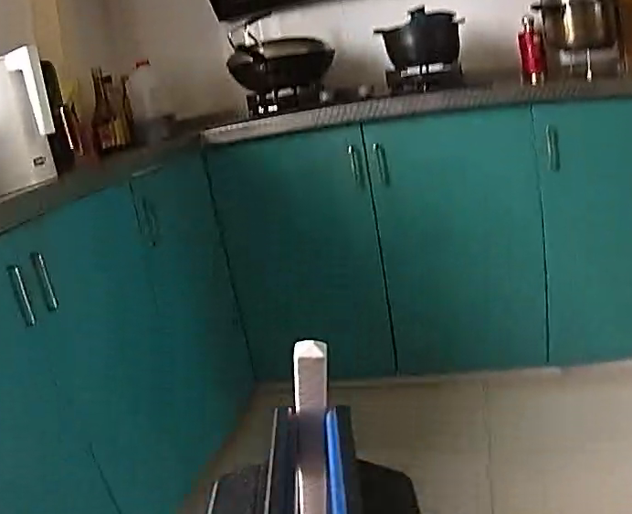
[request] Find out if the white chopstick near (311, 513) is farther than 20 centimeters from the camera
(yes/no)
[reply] no
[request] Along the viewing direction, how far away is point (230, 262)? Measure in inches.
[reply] 60.6 inches
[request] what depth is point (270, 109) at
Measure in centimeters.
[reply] 158.8 centimeters
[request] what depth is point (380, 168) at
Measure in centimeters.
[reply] 137.9 centimeters
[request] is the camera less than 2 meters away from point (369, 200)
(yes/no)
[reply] yes
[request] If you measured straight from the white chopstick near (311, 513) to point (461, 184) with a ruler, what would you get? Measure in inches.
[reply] 51.3 inches
